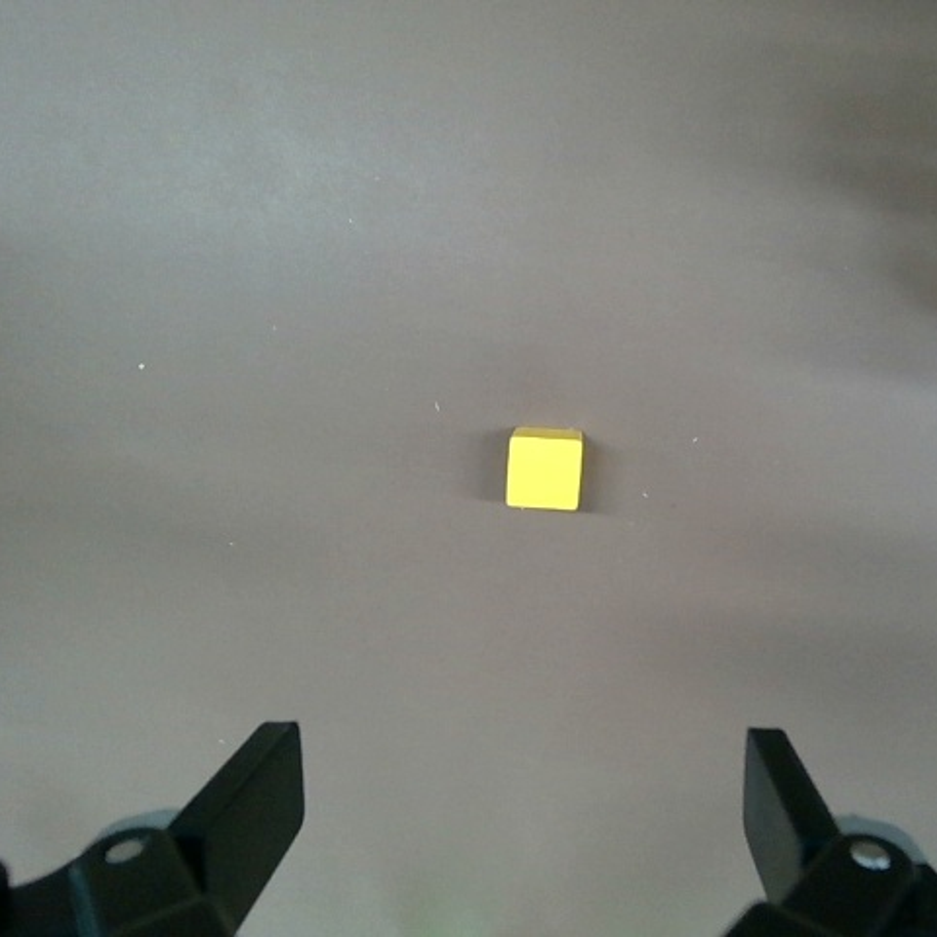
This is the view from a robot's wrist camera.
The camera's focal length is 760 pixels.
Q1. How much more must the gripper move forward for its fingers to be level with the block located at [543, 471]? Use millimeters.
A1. 354mm

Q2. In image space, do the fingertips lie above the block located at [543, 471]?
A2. nope

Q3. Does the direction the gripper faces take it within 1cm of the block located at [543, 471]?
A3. nope

